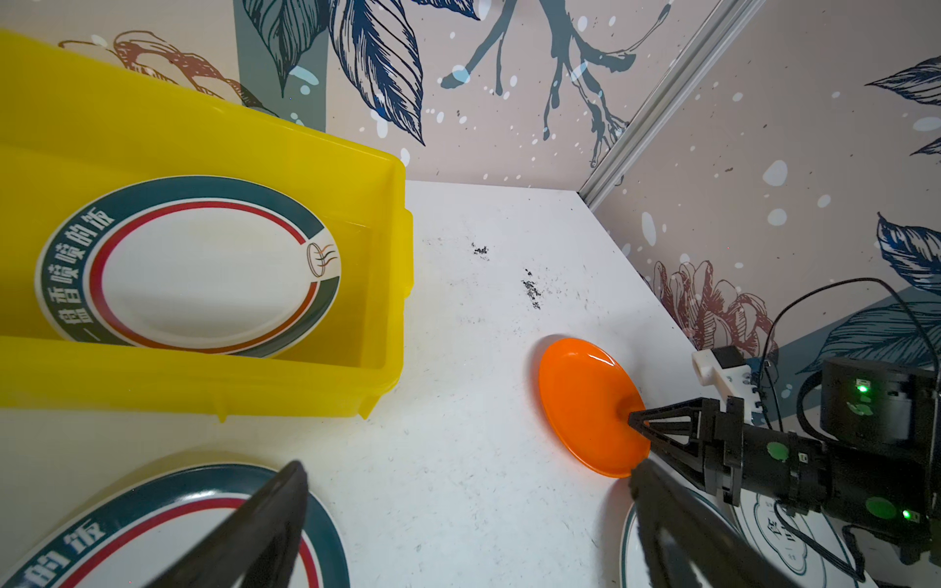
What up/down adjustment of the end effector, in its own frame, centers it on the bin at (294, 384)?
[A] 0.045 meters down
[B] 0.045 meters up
[A] 0.045 meters down
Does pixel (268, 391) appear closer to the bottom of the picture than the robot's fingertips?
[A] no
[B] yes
[A] no
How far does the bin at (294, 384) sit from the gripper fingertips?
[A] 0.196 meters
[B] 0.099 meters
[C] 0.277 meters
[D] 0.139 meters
[D] 0.139 meters
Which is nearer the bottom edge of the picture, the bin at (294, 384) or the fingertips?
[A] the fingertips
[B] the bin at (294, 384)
[A] the fingertips
